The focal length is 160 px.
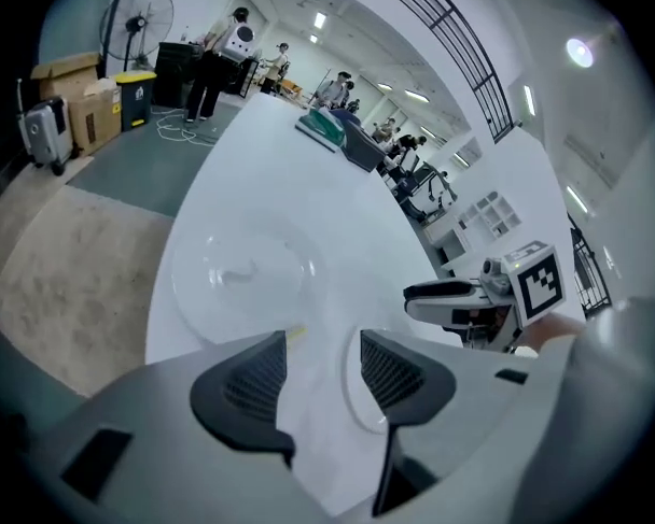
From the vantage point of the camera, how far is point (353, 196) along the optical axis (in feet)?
1.246

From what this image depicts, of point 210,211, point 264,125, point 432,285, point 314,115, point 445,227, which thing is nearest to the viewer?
point 210,211

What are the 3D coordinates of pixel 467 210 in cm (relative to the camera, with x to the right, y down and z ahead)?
(319.4, -114.3, 294.9)

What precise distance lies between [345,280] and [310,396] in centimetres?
14.5

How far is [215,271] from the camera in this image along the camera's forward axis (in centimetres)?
12.6

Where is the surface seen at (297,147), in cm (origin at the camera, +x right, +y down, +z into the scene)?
(-7.5, -29.1, 35.5)

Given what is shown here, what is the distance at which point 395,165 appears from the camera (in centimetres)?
257.2

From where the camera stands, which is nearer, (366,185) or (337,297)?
(337,297)

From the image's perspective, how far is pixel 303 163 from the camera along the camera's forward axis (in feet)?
1.076

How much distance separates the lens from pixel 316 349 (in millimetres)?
153

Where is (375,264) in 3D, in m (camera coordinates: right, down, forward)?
(0.087, 0.004, 0.288)

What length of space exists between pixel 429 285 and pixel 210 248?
282 millimetres

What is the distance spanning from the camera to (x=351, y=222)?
31.2 cm

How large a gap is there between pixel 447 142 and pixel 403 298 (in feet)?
14.943

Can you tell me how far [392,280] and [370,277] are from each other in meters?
0.065

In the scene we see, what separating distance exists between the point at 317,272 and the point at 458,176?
499.1cm

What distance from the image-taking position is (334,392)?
0.138 meters

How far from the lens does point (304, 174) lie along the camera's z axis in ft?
0.997

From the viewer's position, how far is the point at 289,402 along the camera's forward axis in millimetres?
113

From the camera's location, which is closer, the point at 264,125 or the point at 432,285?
the point at 432,285

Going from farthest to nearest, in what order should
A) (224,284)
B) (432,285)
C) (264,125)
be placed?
(264,125)
(432,285)
(224,284)

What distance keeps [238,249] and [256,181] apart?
0.135 meters
